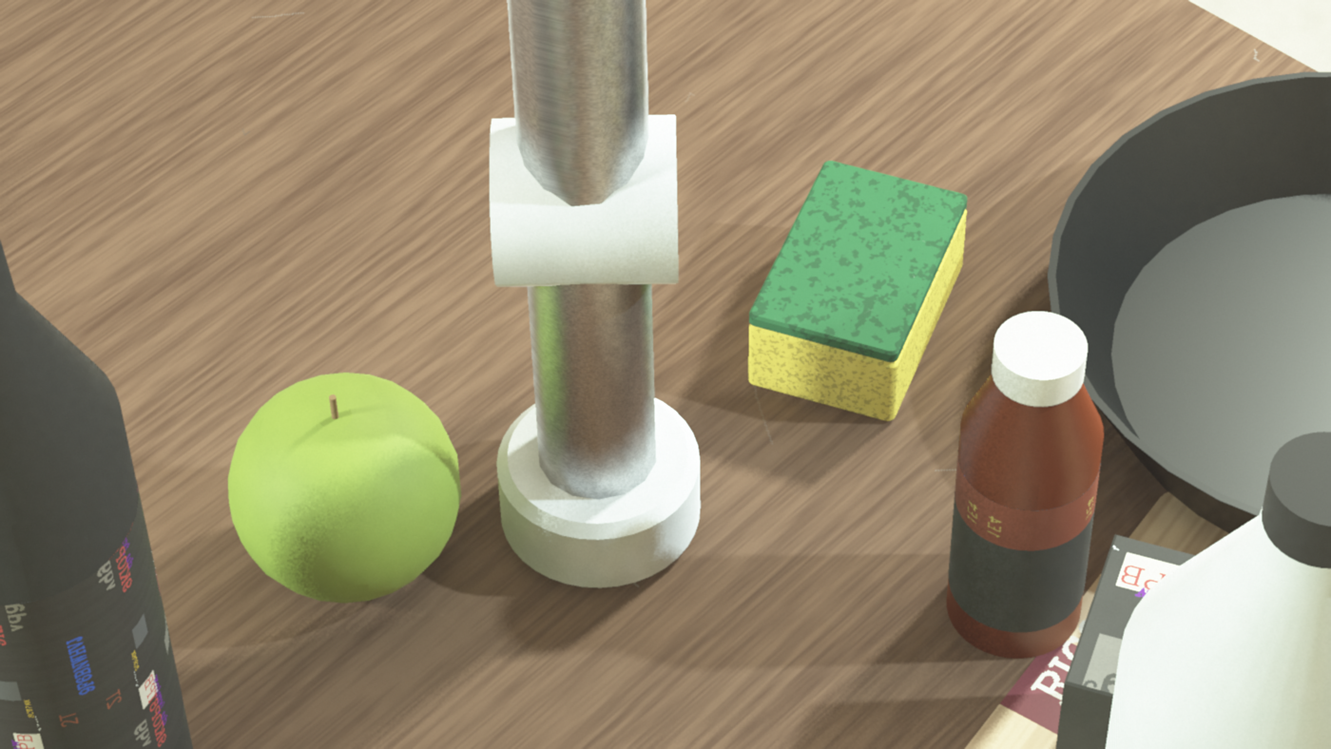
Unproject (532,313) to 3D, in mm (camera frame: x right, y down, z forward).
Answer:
(-45, -21, 1083)

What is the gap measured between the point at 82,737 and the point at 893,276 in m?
0.359

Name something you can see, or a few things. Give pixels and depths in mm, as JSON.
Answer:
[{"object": "bottle", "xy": [1025, 492], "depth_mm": 1062}]

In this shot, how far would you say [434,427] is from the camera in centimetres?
112.5

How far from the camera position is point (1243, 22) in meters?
2.764

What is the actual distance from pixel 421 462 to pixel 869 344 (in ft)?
0.579

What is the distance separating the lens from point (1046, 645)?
112.6 cm

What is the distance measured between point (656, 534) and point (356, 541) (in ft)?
0.355

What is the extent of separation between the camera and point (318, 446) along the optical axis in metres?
1.102

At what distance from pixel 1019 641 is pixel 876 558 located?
0.067 metres

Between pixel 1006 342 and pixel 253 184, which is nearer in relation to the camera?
pixel 1006 342

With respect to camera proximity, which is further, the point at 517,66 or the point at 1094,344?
the point at 1094,344

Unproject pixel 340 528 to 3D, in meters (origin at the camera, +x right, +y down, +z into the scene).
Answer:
(-0.111, 0.052, 1.099)

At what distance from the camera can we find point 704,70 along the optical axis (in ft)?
4.380

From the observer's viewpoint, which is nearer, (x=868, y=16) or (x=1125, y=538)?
(x=1125, y=538)

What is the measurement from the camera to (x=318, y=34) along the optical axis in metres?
1.354

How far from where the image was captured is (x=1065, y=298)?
1.190 m

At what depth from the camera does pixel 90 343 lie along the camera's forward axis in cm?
123.7
